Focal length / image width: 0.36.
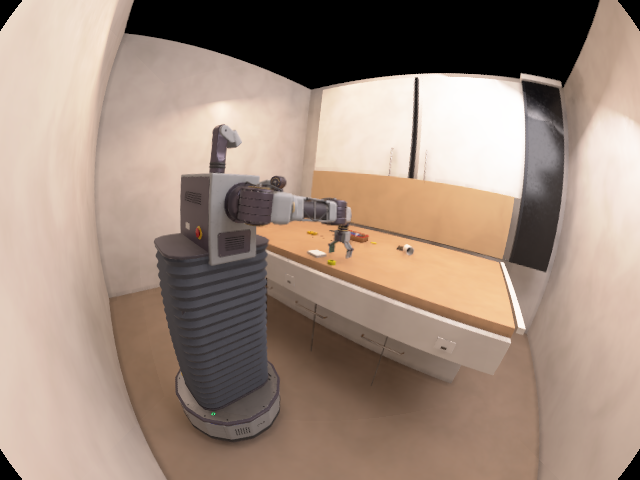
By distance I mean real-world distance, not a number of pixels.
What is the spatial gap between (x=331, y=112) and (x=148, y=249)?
285.9 cm

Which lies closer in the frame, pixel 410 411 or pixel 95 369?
pixel 95 369

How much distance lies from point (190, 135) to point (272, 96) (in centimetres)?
138.3

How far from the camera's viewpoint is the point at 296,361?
156.9 cm

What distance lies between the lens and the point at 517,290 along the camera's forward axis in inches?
74.95

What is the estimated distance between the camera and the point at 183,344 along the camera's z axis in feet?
2.29

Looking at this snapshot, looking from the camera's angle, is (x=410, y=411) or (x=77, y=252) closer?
(x=77, y=252)

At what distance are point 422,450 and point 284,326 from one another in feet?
5.05

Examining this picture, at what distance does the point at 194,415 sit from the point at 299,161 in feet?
11.77

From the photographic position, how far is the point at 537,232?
145.4cm

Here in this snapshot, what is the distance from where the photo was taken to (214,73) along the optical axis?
2.11m

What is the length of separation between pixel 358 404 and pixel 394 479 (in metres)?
0.58

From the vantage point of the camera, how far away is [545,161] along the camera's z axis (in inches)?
51.06

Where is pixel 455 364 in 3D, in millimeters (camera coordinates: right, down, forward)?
(984, 904, 1301)

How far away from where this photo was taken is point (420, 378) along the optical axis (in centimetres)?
141.3

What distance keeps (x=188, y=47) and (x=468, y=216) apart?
3.61 m

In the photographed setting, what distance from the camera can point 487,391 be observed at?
116.3 cm

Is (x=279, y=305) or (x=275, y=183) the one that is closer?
(x=275, y=183)

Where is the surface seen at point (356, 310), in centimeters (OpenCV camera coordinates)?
(18.3, 35.4, 110.9)

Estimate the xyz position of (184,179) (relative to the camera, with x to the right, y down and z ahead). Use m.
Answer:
(-0.537, -0.240, 0.783)

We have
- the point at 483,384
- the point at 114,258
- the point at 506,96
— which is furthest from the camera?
the point at 114,258

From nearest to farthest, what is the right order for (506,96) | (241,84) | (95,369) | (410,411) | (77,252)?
(95,369)
(77,252)
(410,411)
(506,96)
(241,84)

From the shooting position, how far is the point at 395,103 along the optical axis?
2.22 meters
